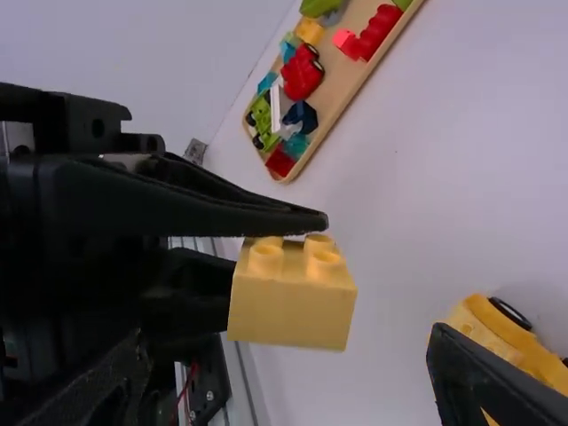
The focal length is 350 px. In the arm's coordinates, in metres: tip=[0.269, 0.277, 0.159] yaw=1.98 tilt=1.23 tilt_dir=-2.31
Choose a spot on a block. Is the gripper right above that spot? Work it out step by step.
Block: pixel (293, 306)
Where the gripper would land: (287, 344)
Error right in the picture ≈ 0.008 m
Error up in the picture ≈ 0.008 m
Picture right, in the arm's axes = (cos(yaw), sin(yaw)) = (cos(1.98), sin(1.98)) = (-0.398, 0.917)
Picture up, in the arm's axes = (-sin(yaw), cos(yaw)) = (-0.917, -0.398)
Move = error right * picture right + error up * picture up = 0.008 * (-0.398, 0.917) + 0.008 * (-0.917, -0.398) = (-0.011, 0.004) m
Goal = tip + move = (0.269, 0.277) + (-0.011, 0.004) = (0.258, 0.281) m
Length of the move = sqrt((-0.011)^2 + 0.004^2) = 0.012 m
Lined up (within 0.02 m)? 0.012 < 0.02, so yes
